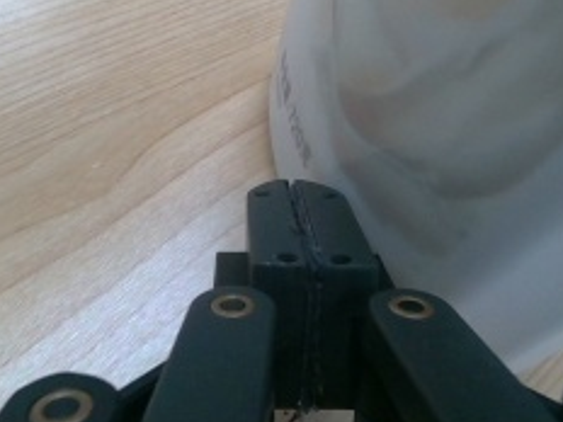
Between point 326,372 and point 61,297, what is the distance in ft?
0.192

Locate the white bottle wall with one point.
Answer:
(530, 124)

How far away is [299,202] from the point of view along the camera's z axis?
0.103m

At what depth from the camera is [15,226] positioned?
0.112 meters

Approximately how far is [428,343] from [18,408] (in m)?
0.050

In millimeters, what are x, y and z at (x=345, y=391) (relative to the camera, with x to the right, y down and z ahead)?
(10, 29, 83)

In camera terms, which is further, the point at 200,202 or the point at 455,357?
the point at 200,202

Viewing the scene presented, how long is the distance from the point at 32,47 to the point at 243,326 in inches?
4.26

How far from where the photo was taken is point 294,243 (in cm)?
8.8

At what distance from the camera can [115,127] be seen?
5.12 inches

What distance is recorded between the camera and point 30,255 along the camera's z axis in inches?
4.32

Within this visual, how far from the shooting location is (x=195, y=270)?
0.379 ft

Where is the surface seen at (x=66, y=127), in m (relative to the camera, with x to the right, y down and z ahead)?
(-0.053, -0.020, 0.127)

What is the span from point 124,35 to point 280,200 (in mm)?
77

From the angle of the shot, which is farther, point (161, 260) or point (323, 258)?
point (161, 260)

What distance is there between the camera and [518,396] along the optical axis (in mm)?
58

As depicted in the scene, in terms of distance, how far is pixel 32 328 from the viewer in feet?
0.337
